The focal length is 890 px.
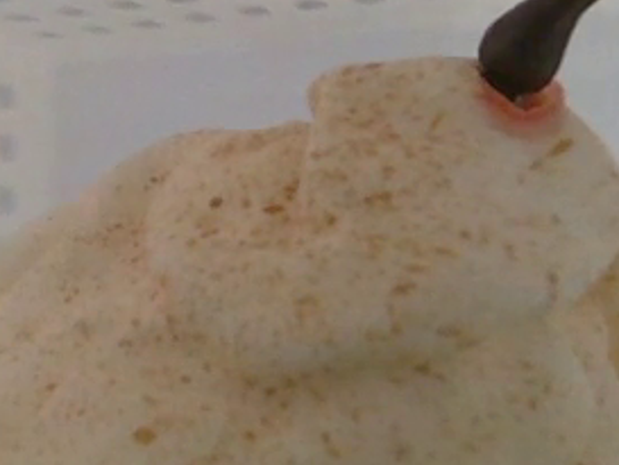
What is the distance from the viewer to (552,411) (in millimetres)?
67

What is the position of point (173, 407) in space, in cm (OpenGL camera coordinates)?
(-1.0, -1.2, -6.3)

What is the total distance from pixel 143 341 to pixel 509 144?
0.03 m

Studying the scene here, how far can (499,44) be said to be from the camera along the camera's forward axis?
77 mm

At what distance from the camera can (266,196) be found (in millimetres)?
72

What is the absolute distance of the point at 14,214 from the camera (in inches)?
9.90

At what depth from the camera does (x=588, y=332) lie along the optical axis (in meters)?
0.07

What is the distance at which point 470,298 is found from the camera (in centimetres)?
6.6

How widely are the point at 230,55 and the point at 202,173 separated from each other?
0.619 feet

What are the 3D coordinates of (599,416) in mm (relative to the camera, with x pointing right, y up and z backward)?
(22, -14, -70)

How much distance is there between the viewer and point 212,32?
9.82 inches

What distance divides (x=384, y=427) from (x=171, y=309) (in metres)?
0.02

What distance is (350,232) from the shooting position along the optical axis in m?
0.07

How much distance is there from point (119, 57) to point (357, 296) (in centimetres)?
21.6

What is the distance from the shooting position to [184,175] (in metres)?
0.07

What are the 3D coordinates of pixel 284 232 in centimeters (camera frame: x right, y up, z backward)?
(-0.2, 0.0, -6.9)

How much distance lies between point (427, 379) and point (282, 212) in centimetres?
1.7

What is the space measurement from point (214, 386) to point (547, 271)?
0.03 metres
